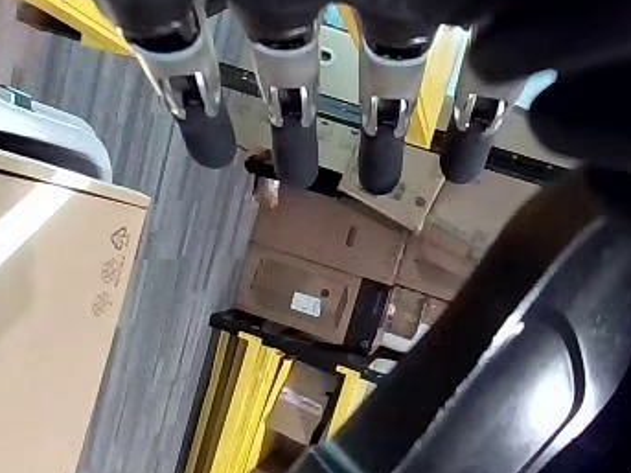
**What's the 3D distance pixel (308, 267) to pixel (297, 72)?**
71.2 inches

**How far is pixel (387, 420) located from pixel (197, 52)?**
3.5 inches

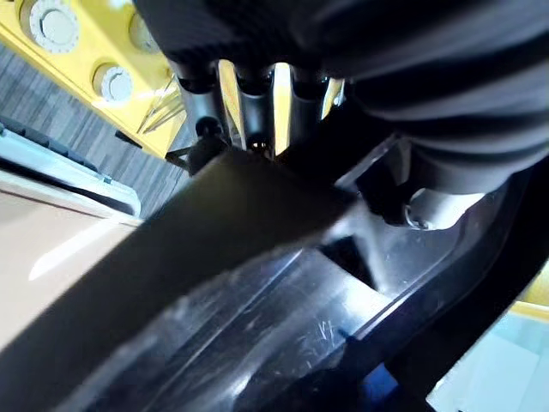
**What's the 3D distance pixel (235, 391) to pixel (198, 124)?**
6.4 inches

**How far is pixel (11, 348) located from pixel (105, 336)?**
1.3 inches

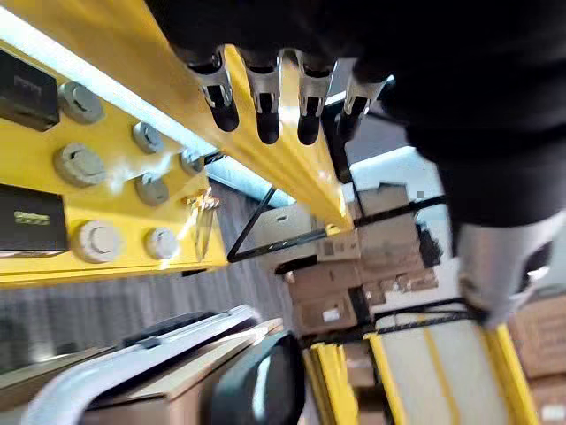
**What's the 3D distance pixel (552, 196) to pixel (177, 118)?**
6.3 inches

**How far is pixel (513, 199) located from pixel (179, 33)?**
4.8 inches

